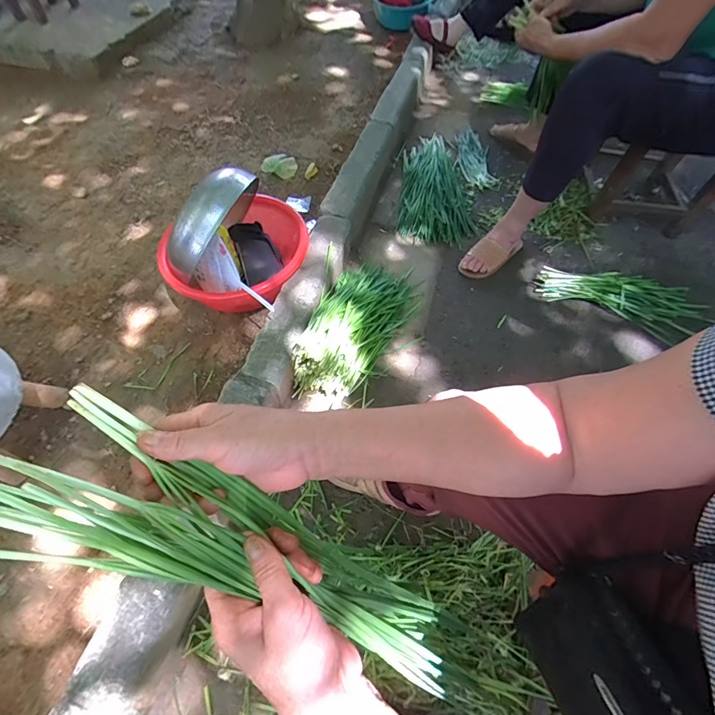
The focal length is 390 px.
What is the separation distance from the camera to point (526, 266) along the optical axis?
3.653 ft

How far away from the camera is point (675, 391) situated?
0.793ft

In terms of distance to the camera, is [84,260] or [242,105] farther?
[242,105]

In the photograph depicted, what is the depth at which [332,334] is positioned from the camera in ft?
2.80

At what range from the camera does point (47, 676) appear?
2.039 ft

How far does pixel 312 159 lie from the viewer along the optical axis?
1.39 metres

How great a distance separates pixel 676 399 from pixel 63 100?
2.35 meters

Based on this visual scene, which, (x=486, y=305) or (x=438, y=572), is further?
(x=486, y=305)

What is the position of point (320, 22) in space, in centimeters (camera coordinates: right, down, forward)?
(-20.6, -187.7, 217.8)

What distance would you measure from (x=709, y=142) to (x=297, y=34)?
2.06 meters

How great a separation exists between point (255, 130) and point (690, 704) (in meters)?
1.76

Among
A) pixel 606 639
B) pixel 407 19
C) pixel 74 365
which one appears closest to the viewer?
pixel 606 639

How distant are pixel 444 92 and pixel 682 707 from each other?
2019 millimetres

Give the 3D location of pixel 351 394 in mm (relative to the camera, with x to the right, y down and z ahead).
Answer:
(-15, 86, 912)

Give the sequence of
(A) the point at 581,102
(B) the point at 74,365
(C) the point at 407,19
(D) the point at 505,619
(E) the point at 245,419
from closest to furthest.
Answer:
(E) the point at 245,419 < (D) the point at 505,619 < (A) the point at 581,102 < (B) the point at 74,365 < (C) the point at 407,19

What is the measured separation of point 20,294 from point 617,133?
155.2 centimetres

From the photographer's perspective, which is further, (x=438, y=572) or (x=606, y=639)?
(x=438, y=572)

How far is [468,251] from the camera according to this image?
1097 millimetres

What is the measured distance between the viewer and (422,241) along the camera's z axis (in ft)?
3.87

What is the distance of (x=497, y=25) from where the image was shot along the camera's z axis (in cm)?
198.0

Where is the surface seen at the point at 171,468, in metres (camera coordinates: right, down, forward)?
(-0.129, 0.077, 0.269)

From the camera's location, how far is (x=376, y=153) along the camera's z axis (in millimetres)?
1231

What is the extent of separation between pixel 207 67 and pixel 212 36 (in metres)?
0.34
